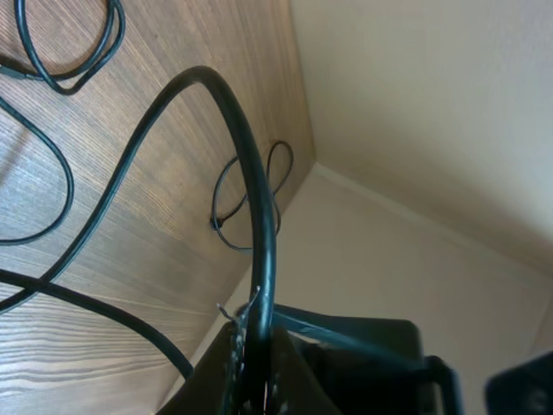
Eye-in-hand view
The vector from the surface at (90, 159) to the surface at (222, 145) has a length of 9.6 inches.
In this photo, of the surface at (222, 145) and the surface at (227, 261), the one closer to the camera is the surface at (222, 145).
Looking through the camera, the surface at (385, 259) is about 38.0 inches away.
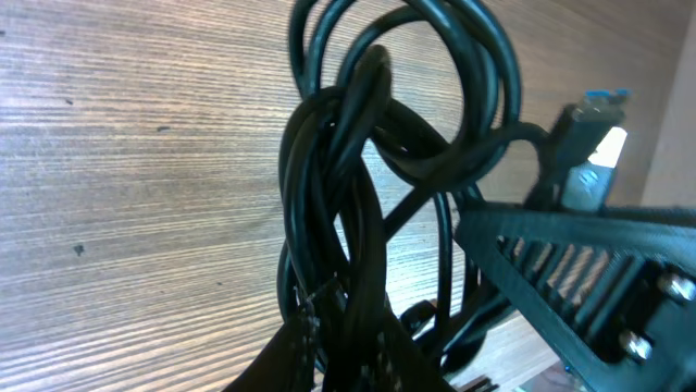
The vector from the surface at (672, 304) to the surface at (56, 321) has a length of 11.4 inches.
In this photo, of the surface at (56, 321) and the surface at (346, 216), the one closer to the camera is the surface at (346, 216).
Looking through the camera, the surface at (257, 154) is about 9.7 inches away.
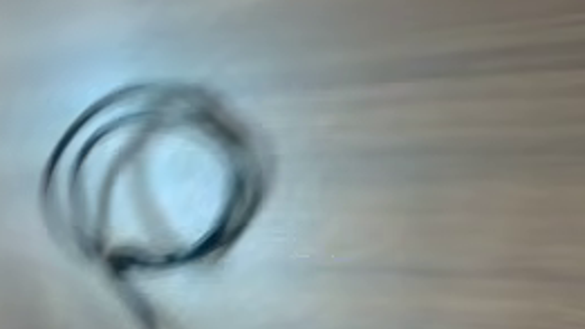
The vector from the surface at (467, 289) to the surface at (169, 32) has a length of 9.1 inches.
Looking through the camera, the surface at (456, 166) is about 14.6 inches away.
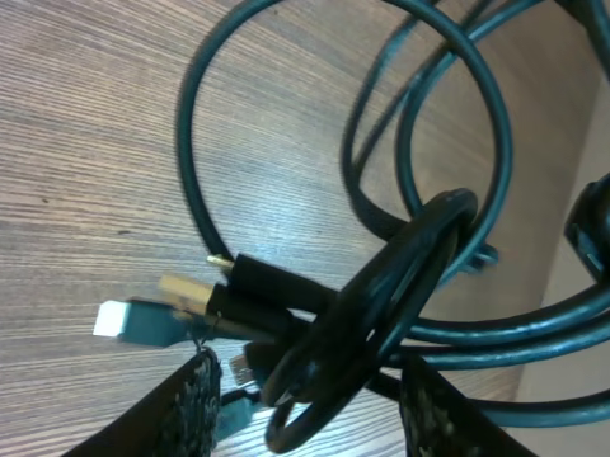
The vector from the surface at (31, 220) to the surface at (569, 64) has a length of 29.2 inches.
Looking through the camera, the surface at (164, 419) is about 2.5 inches away.
